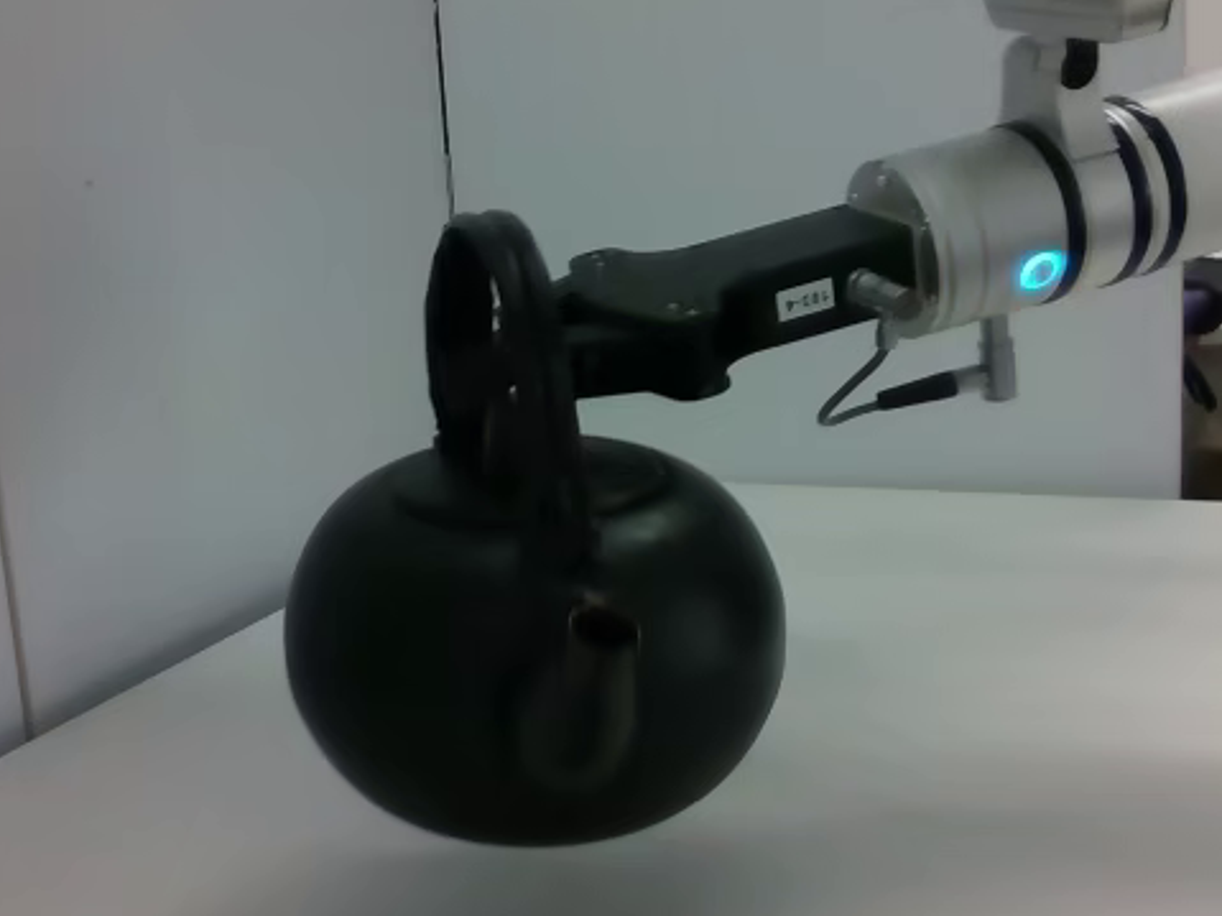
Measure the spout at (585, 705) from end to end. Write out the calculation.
True size ≈ 4.4 cm
Edge pixels: (546, 785), (629, 619)
Apparent size = √((629 - 546)² + (785 - 619)²) = 186 px
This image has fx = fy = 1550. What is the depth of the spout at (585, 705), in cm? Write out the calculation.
Distance from the camera = focal length · true size / apparent size = 1550 · 4.4 / 186 = 36.7 cm
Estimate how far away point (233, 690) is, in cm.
64.6
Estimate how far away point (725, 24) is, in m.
0.850
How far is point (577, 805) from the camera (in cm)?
36.3
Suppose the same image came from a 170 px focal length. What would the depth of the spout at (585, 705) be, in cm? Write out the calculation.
Distance from the camera = focal length · true size / apparent size = 170 · 4.4 / 186 = 4.0 cm
